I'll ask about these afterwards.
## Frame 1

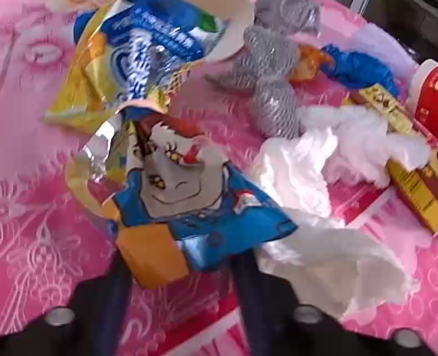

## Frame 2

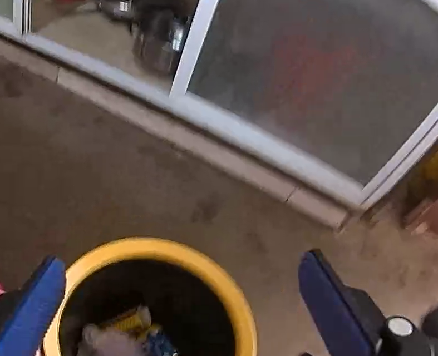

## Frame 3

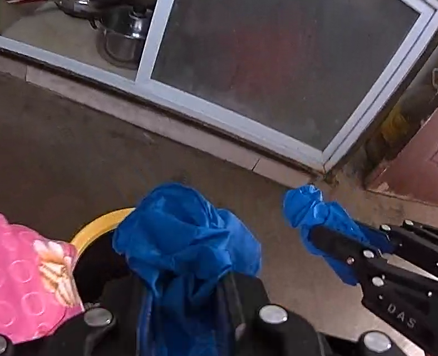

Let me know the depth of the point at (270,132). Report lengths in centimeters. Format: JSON {"answer_cm": 96.1}
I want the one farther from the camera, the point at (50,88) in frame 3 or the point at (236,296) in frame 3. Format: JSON {"answer": "point at (50,88) in frame 3"}
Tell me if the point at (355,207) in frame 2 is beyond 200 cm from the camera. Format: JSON {"answer": false}
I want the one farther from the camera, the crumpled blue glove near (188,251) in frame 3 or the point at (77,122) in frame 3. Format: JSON {"answer": "point at (77,122) in frame 3"}
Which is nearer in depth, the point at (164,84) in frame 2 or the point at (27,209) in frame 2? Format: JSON {"answer": "point at (27,209) in frame 2"}
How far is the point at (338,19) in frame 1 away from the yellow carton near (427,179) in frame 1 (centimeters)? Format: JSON {"answer_cm": 30.3}
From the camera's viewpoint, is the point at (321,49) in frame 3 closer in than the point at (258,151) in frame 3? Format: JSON {"answer": true}
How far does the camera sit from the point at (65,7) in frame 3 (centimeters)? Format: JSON {"answer_cm": 101.3}
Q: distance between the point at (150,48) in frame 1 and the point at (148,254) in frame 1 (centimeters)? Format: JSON {"answer_cm": 9.7}
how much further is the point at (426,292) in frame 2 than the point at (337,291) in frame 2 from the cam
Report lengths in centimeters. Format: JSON {"answer_cm": 87.5}
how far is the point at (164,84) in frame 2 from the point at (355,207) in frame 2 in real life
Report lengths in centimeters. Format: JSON {"answer_cm": 61.7}
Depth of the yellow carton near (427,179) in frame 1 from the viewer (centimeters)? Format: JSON {"answer_cm": 19.8}
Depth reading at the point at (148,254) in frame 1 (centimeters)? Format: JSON {"answer_cm": 10.2}
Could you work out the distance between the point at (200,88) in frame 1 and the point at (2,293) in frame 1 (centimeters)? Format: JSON {"answer_cm": 19.2}
